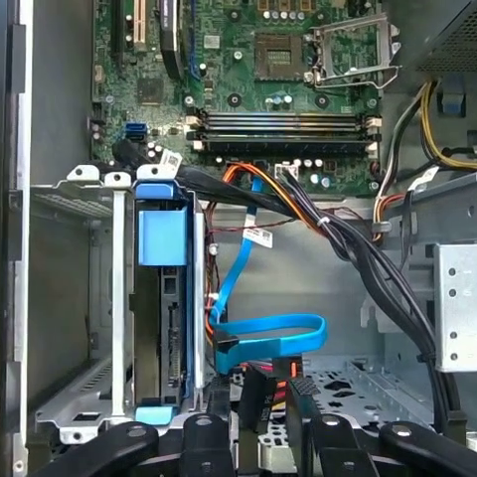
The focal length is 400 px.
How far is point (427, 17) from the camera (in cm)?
27.3
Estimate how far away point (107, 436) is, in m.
0.105
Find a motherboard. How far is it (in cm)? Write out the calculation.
Location: (208, 79)
Endpoints: (93, 98), (380, 98)
Apparent span = 380 - 93 = 287 px
Physical span ≈ 24.4 cm
Distance from the camera = focal length × physical span / apparent span = 400 × 24.4 / 287 = 34.0 cm
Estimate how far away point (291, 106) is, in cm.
33.6
